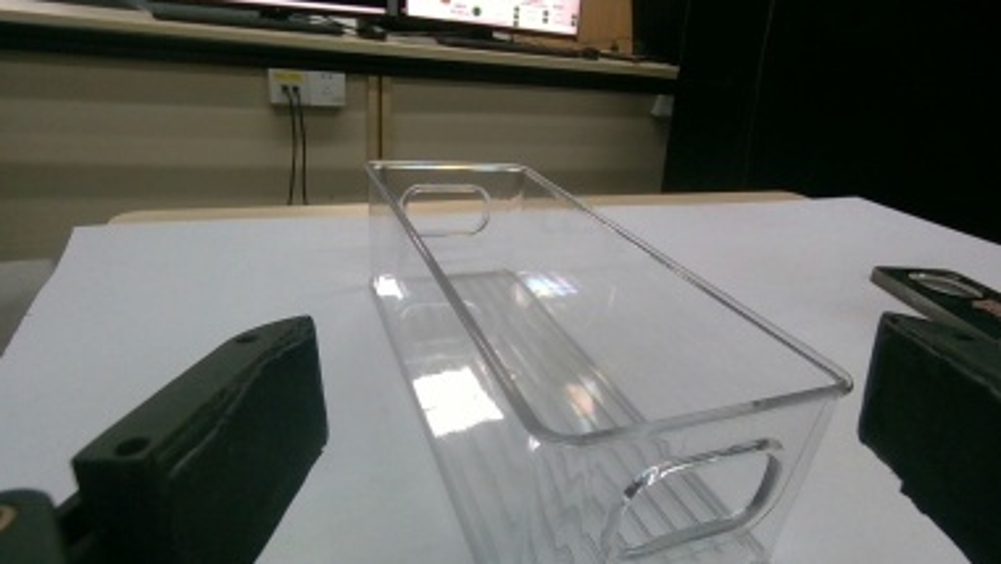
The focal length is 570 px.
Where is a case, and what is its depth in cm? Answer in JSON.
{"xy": [625, 404], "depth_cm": 26.4}
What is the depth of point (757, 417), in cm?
14.5
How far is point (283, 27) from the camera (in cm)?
143.5
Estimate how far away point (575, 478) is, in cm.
13.1
